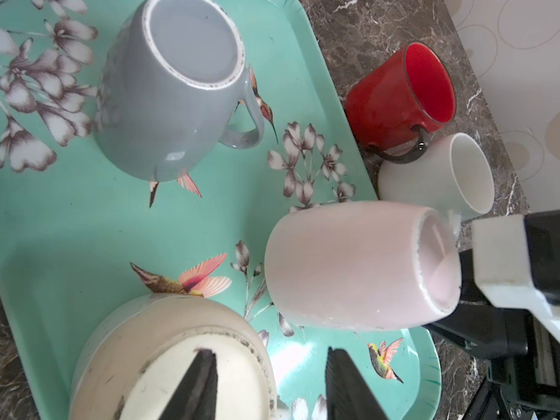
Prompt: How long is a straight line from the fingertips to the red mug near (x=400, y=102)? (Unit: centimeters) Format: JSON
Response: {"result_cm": 27.6}

